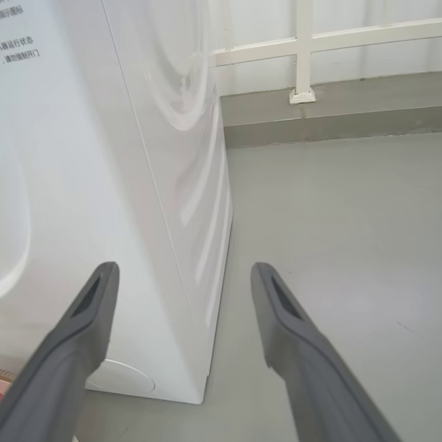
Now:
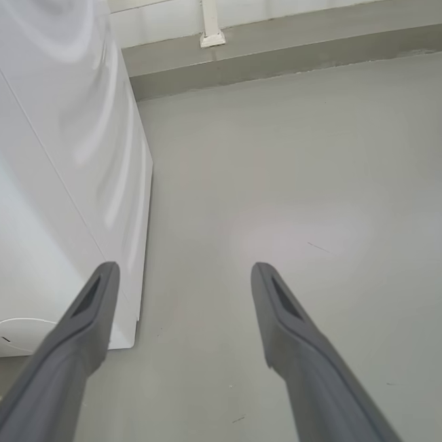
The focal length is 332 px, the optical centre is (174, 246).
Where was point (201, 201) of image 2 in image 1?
[279, 258]
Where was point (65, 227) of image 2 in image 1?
[168, 286]
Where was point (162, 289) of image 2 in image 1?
[233, 345]
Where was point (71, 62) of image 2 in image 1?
[188, 129]
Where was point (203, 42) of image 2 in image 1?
[292, 98]
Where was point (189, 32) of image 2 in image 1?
[277, 86]
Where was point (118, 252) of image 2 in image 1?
[200, 306]
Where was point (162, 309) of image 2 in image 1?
[232, 367]
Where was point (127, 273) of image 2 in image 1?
[204, 327]
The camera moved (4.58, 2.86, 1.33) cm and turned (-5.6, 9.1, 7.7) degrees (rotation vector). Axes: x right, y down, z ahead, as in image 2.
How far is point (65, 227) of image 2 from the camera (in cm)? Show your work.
In image 1: (168, 286)
Lens distortion: small
Without the rotation = (168, 286) rotated by (5.6, -9.1, -7.7) degrees = (118, 258)
Shift in x = 118 - 65 = 53 px
Pixels from centre = 118 - 174 = -56 px
Depth = (focal length * move right - pixels from centre * move ahead) / shift = (332 * 4.58 - (-56) * 1.33) / 53 = (1520.56 - (-74.48)) / 53 = 1595.04 / 53 = 30.1 cm
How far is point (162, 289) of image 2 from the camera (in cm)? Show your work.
In image 1: (233, 345)
Lens distortion: small
Without the rotation = (233, 345) rotated by (5.6, -9.1, -7.7) degrees = (189, 304)
Shift in x = 189 - 162 = 27 px
Pixels from centre = 189 - 174 = 15 px
Depth = (focal length * move right - pixels from centre * move ahead) / shift = (332 * 4.58 - 15 * 1.33) / 27 = (1520.56 - 19.95) / 27 = 1500.61 / 27 = 55.6 cm
